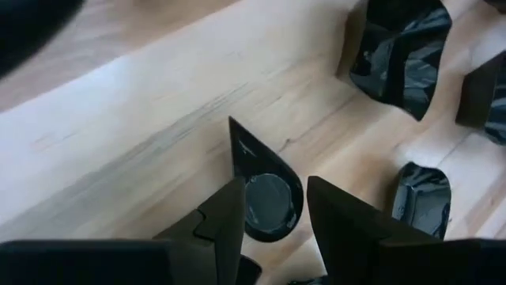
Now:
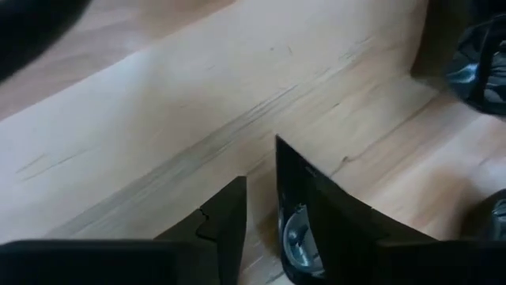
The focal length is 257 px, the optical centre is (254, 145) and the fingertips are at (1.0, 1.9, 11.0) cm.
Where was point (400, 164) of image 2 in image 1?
[332, 145]
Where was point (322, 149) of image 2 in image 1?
[269, 132]
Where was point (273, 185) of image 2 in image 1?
[229, 160]
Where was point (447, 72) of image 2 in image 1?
[353, 77]
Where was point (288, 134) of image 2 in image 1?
[241, 120]
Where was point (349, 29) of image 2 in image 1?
[287, 41]
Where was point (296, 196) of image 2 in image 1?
[249, 170]
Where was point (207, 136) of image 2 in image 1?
[177, 121]
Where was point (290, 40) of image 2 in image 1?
[242, 48]
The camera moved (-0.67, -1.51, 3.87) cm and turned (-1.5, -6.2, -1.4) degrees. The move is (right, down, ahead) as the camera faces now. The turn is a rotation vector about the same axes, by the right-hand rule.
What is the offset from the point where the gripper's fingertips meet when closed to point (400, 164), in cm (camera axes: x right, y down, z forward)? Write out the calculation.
In image 1: (332, 145)
Lens distortion: small
Corrected for the turn = (332, 145) rotated by (1.5, 6.2, 1.4) degrees = (364, 140)
Parallax in x = 364 - 400 = -36 px
Pixels from centre = 364 - 254 = 110 px
Depth = (focal length * move right - pixels from centre * move ahead) / parallax = (257 * (-0.67) - 110 * 3.87) / (-36) = (-172.19 - 425.7) / (-36) = -597.89 / (-36) = 16.6 cm
Right of the camera = (x - centre x) * depth / focal length = (400 - 254) * 16.6 / 257 = 9.4 cm
Down from the camera = (y - centre y) * depth / focal length = (164 - 145) * 16.6 / 257 = 1.2 cm
From the fingertips = (right, down, depth) - fingertips = (9.4, 1.2, 16.6) - (1.0, 1.9, 11.0) = (8.4, -0.7, 5.6) cm
Would closing now pinch that exact spot? no
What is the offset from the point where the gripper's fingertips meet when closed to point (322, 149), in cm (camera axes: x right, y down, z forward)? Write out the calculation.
In image 1: (269, 132)
Lens distortion: small
Corrected for the turn = (269, 132) rotated by (1.5, 6.2, 1.4) degrees = (298, 126)
Parallax in x = 298 - 322 = -24 px
Pixels from centre = 298 - 254 = 44 px
Depth = (focal length * move right - pixels from centre * move ahead) / parallax = (257 * (-0.67) - 44 * 3.87) / (-24) = (-172.19 - 170.28) / (-24) = -342.47 / (-24) = 14.3 cm
Right of the camera = (x - centre x) * depth / focal length = (322 - 254) * 14.3 / 257 = 3.8 cm
Down from the camera = (y - centre y) * depth / focal length = (149 - 145) * 14.3 / 257 = 0.2 cm
From the fingertips = (right, down, depth) - fingertips = (3.8, 0.2, 14.3) - (1.0, 1.9, 11.0) = (2.8, -1.7, 3.3) cm
Would closing now pinch that exact spot? no
